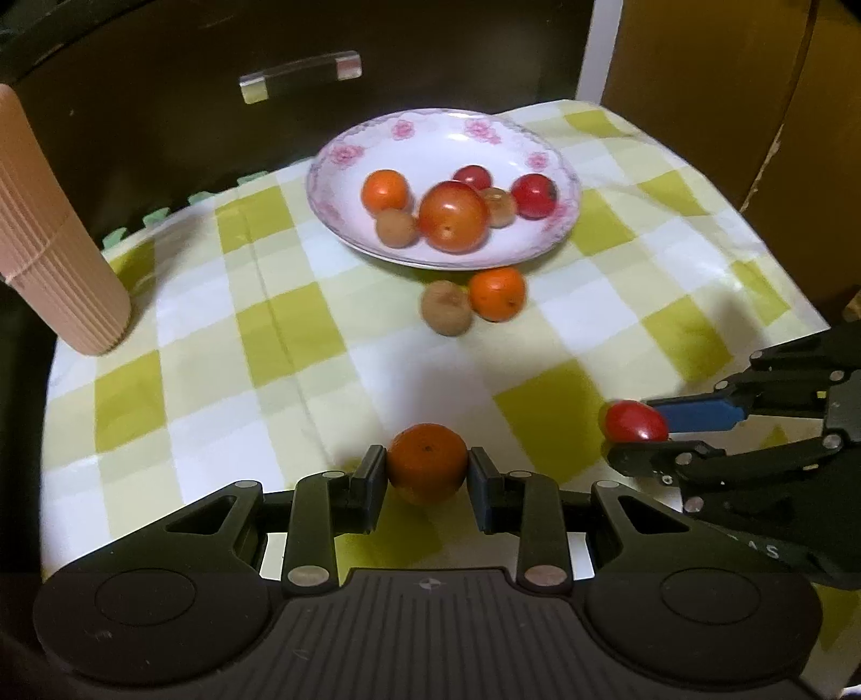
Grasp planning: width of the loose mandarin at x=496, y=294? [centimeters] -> 3.2cm
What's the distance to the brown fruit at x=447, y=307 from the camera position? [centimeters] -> 20.8cm
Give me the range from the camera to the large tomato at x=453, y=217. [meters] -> 0.221m
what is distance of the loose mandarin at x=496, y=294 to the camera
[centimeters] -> 21.2cm
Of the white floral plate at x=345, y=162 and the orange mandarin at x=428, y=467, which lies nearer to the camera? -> the orange mandarin
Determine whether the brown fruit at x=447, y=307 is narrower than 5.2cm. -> yes
